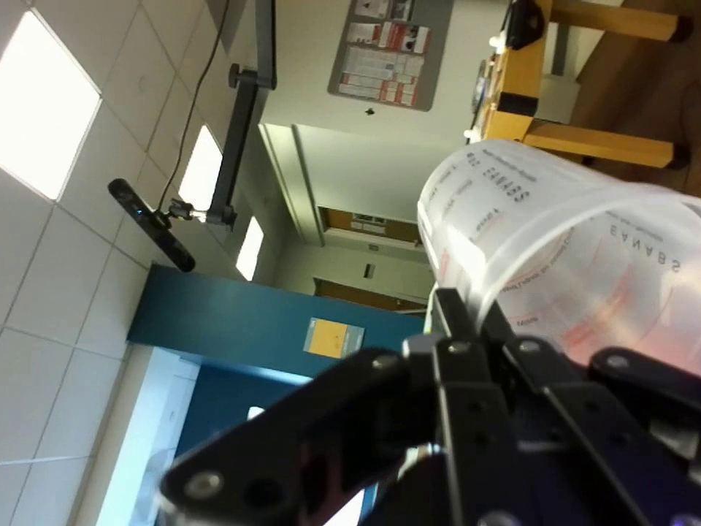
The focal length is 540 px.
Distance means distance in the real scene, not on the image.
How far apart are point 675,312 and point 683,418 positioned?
3.60 inches

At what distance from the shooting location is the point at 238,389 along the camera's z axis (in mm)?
4318

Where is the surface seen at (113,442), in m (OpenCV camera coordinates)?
(-1.408, 1.068, 3.223)

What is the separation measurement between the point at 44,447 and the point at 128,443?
2.230ft

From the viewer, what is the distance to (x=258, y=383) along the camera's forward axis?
4.335 m

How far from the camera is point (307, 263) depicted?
244.52 inches

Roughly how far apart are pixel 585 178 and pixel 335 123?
13.713 feet

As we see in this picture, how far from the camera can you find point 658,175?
2.290 m

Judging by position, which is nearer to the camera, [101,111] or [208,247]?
[101,111]

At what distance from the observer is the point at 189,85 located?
344.6 centimetres

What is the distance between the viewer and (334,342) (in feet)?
11.455

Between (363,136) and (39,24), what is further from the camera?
(363,136)

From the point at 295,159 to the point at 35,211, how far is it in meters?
2.644

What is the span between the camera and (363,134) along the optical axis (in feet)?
13.698

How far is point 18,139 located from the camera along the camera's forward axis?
2.150 m

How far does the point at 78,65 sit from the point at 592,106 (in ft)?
9.512

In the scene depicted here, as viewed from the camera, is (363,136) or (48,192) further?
(363,136)

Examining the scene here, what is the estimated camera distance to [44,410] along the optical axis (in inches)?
103.13

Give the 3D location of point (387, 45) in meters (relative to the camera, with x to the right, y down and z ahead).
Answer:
(0.303, -1.778, 4.384)

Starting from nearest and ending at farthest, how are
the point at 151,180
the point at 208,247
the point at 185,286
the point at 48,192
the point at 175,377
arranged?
the point at 48,192 → the point at 151,180 → the point at 185,286 → the point at 175,377 → the point at 208,247

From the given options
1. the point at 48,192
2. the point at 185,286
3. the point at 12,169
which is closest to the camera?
the point at 12,169

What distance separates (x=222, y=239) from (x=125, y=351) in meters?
1.348

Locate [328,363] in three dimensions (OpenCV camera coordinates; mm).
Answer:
(-138, 648, 3458)
